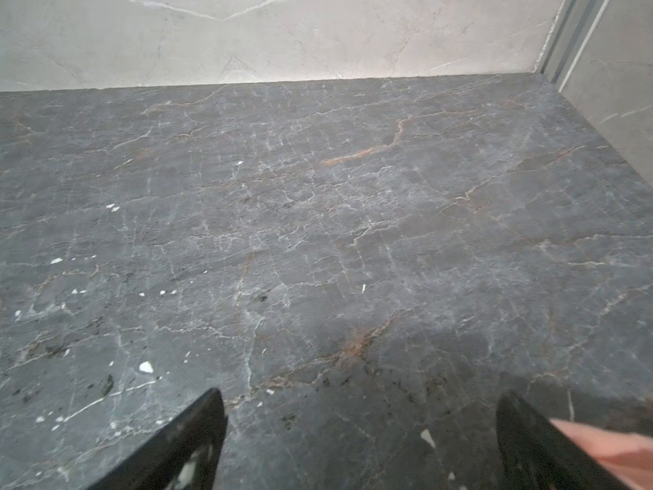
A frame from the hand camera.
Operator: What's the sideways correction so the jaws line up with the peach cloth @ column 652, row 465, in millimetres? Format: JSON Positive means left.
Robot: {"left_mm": -107}
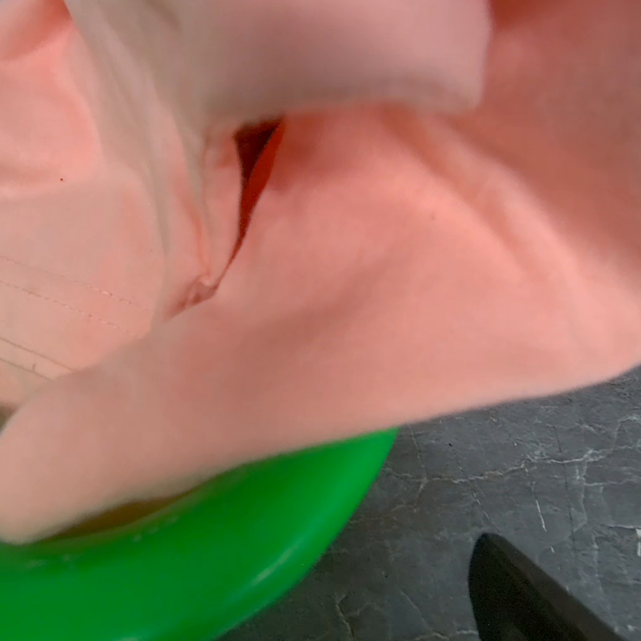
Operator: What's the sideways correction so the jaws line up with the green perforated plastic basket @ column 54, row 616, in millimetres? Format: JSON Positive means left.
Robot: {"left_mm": 28}
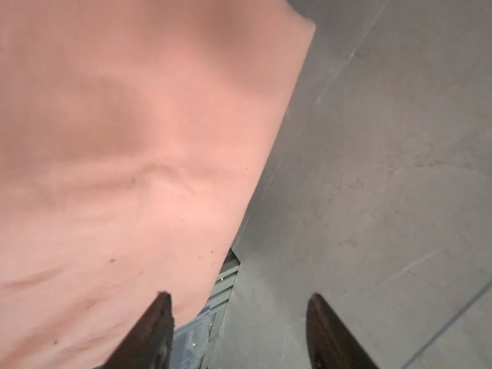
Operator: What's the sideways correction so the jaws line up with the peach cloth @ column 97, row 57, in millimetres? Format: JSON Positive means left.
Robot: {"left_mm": 51}
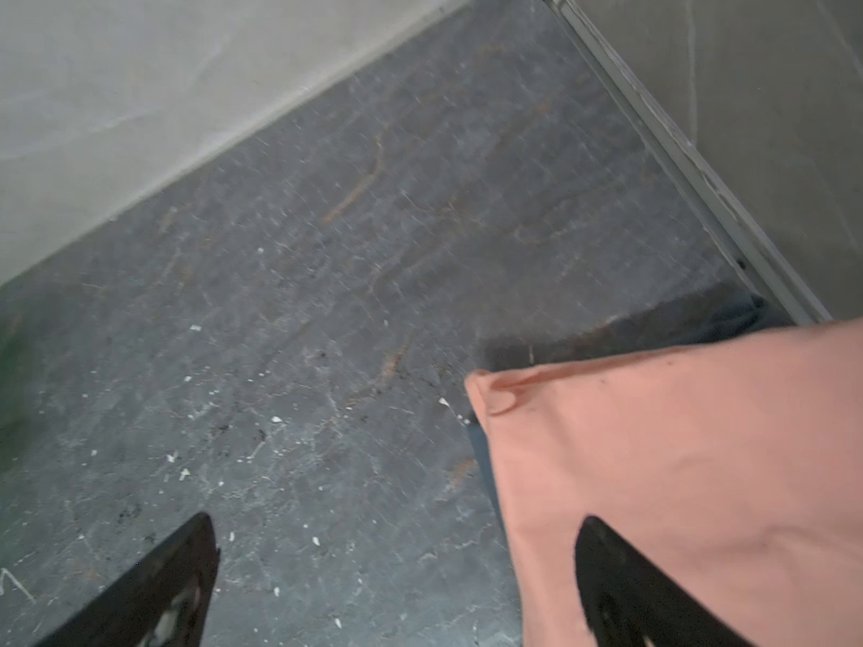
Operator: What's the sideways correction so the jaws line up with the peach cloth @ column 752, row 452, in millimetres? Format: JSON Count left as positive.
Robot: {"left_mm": -192}
